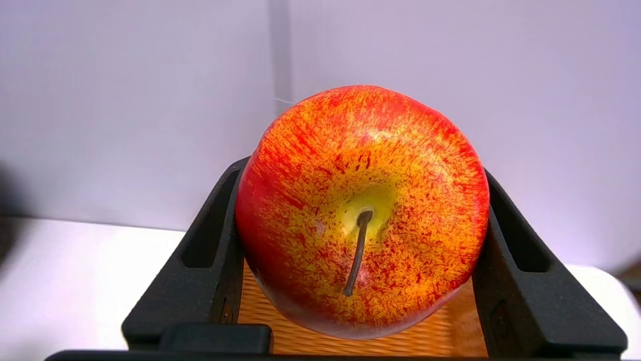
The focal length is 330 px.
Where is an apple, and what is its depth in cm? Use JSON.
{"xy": [363, 199], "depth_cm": 8.4}
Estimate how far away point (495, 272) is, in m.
0.09
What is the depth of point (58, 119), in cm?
30.1
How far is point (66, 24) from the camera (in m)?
0.23
